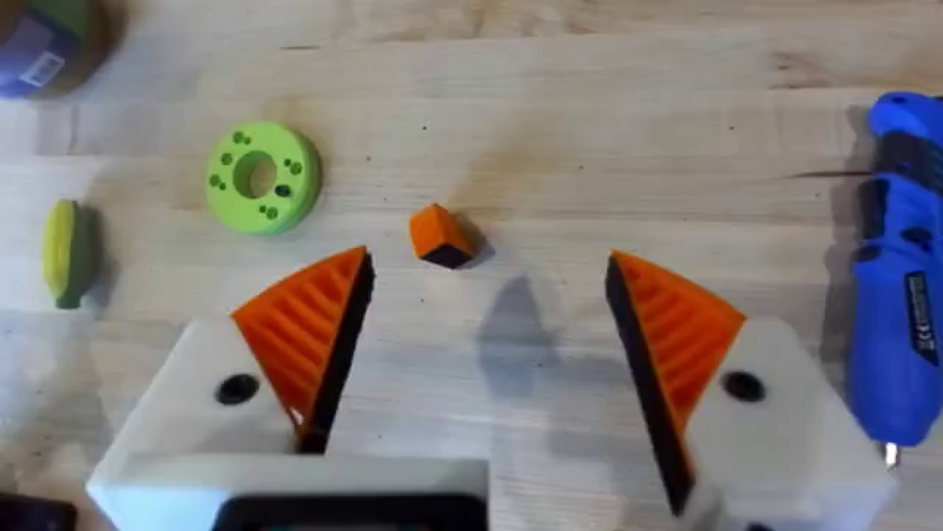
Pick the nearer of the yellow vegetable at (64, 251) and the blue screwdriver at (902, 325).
the blue screwdriver
